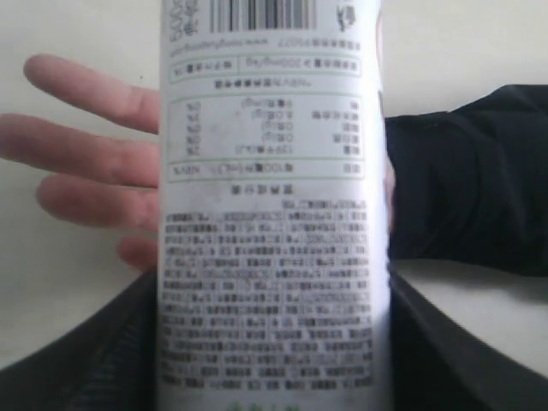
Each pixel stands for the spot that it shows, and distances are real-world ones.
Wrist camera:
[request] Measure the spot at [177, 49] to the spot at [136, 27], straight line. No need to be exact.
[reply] ~8 inches
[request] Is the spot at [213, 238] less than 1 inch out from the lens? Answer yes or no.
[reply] No
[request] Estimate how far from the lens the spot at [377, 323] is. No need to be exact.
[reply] ~3 inches
